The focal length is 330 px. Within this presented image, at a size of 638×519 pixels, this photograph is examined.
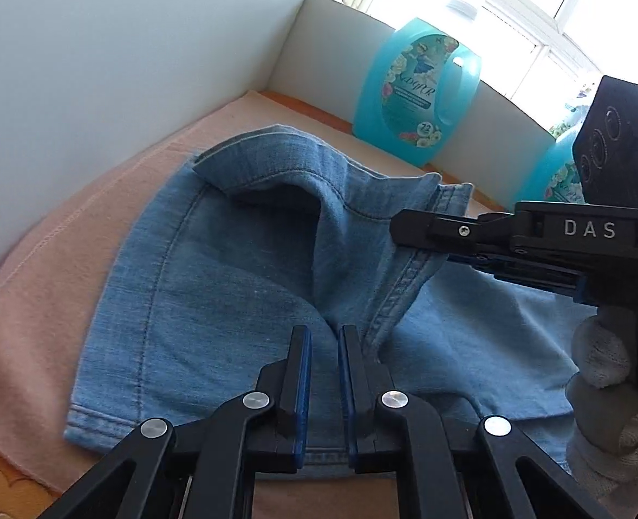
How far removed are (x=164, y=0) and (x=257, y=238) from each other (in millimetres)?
178

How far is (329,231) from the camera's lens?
174mm

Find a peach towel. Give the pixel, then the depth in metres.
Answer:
[60,279], 0.136 metres

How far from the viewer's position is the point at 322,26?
0.438 meters

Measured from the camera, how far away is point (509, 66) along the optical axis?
0.970 m

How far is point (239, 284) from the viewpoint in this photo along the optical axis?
16.9cm

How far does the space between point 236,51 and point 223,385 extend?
0.348 m

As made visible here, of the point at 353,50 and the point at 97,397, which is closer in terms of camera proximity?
the point at 97,397

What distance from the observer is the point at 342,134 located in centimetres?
46.4

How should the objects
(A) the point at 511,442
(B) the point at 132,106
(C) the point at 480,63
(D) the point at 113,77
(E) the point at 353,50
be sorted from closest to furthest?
1. (A) the point at 511,442
2. (D) the point at 113,77
3. (B) the point at 132,106
4. (C) the point at 480,63
5. (E) the point at 353,50

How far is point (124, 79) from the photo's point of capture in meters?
0.172

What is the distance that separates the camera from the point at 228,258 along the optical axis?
0.591ft

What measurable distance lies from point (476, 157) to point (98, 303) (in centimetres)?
57.3

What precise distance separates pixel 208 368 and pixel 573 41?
148.7 cm

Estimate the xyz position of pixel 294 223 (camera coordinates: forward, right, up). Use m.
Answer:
(0.211, -0.015, 0.022)

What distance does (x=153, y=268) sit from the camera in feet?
0.521

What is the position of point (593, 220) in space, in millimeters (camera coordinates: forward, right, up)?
(78, 84, 11)

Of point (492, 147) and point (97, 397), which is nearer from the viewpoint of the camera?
point (97, 397)

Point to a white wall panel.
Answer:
(60, 78)
